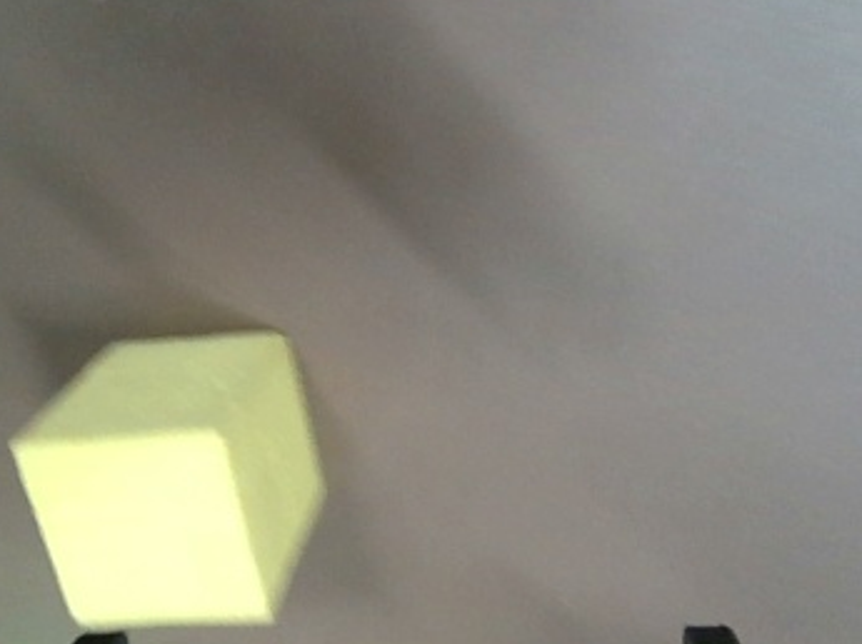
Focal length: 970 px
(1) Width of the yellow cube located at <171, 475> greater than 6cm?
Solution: Yes.
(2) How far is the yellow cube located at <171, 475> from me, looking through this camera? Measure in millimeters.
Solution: 243
